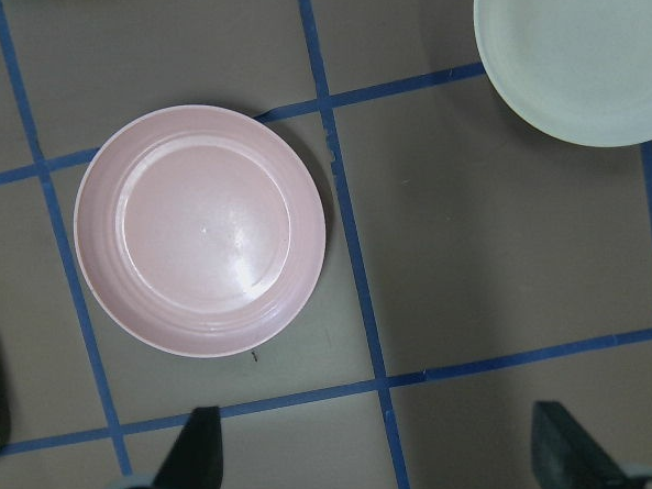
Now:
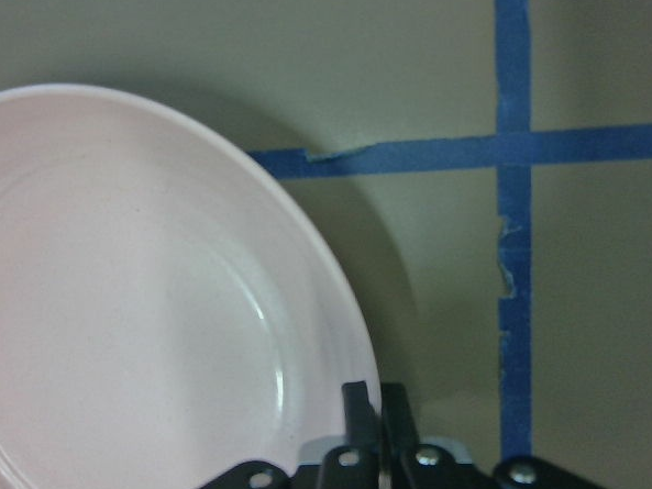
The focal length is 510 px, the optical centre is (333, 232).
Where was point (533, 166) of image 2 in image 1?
[333, 108]
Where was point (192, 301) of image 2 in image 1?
[208, 182]
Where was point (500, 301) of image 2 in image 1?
[331, 163]
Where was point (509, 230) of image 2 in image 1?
[329, 134]
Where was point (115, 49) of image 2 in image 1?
[160, 84]
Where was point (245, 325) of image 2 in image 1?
[232, 189]
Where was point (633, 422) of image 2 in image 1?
[390, 202]
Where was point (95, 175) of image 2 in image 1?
[162, 134]
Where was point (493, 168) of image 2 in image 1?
[319, 111]
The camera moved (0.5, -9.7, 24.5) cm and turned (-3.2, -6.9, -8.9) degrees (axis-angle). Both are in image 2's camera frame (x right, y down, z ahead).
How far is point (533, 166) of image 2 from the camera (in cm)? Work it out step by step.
Match in image 1: (333, 108)
Lens distortion: small
With the camera's turn undone = (333, 108) rotated by (3.2, 6.9, 8.9) degrees = (417, 82)
Disparity in x = 417 - 533 = -116 px
Pixels from centre = 417 - 333 = 84 px
Depth = (focal length × move right - pixels from centre × move ahead) / disparity = (510 × 0.5 - 84 × 24.5) / (-116) = (255 - 2058) / (-116) = -1803 / (-116) = 15.5 cm
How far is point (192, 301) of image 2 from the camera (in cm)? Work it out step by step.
Match in image 1: (208, 182)
Lens distortion: small
With the camera's turn undone = (208, 182) rotated by (3.2, 6.9, 8.9) degrees = (282, 141)
Disparity in y = 141 - 301 = -160 px
Pixels from centre = 141 - 232 = -91 px
Depth = (focal length × move down - pixels from centre × move ahead) / disparity = (510 × (-9.7) - (-91) × 24.5) / (-160) = (-4947 - (-2229.5)) / (-160) = -2717.5 / (-160) = 17.0 cm
